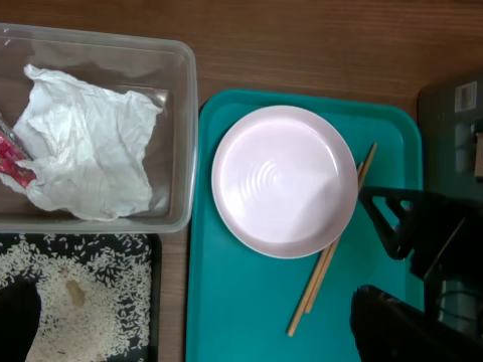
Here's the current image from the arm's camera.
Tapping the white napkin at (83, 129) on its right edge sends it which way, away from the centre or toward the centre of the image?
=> away from the centre
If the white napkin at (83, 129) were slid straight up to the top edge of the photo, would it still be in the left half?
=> yes
